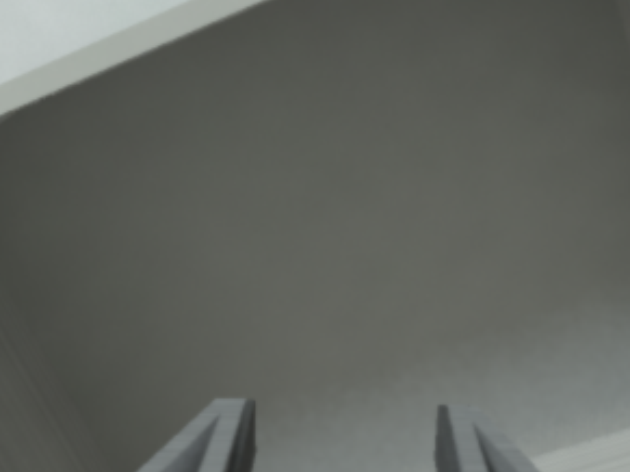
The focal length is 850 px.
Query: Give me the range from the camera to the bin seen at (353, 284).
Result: ~24.2 cm
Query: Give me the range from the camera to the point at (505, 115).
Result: ~22.3 cm
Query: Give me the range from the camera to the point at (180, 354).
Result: ~25.4 cm
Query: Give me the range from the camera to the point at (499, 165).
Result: ~22.7 cm
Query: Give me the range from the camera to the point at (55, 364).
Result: ~25.9 cm
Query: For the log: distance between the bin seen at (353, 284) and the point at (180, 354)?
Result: ~5.7 cm
